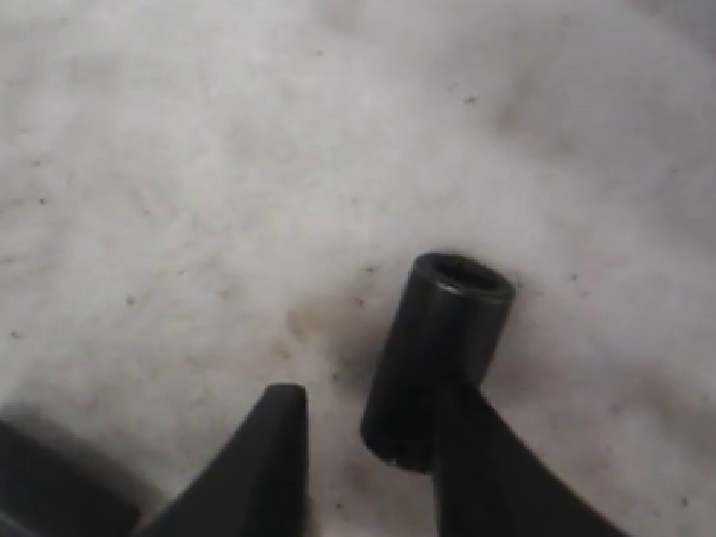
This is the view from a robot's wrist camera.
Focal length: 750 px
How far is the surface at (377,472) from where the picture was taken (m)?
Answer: 0.145 meters.
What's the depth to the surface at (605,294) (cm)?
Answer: 13.2 centimeters.
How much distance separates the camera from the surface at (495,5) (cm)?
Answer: 11.8 centimeters.
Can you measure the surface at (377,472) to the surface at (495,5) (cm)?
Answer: 8.8 centimeters.
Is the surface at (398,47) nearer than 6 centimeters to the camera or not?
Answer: No.
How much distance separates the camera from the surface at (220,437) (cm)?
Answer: 14.4 centimeters.
